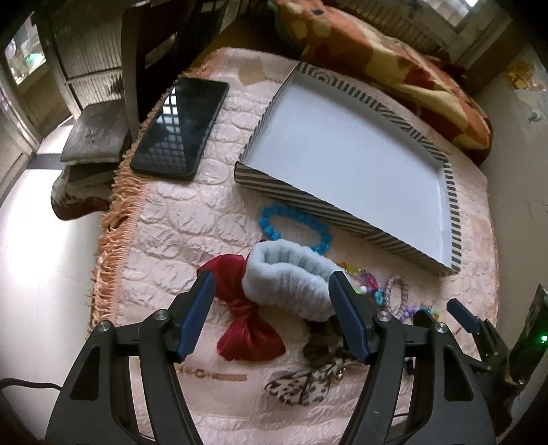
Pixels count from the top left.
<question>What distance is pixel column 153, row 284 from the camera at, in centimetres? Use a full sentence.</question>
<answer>The distance between the lens and pixel column 153, row 284 is 15.6 cm.</answer>
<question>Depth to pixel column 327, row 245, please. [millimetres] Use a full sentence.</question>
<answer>Measured from the camera, pixel column 327, row 245 is 202 mm away.</answer>
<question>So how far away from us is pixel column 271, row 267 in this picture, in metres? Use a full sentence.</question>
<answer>Pixel column 271, row 267 lies at roughly 0.138 m from the camera.</answer>
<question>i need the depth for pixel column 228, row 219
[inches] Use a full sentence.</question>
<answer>The distance from the camera to pixel column 228, row 219 is 7.5 in.</answer>
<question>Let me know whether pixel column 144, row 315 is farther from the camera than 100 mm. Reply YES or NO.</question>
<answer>YES</answer>
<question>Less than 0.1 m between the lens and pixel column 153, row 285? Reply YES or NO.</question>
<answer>NO</answer>
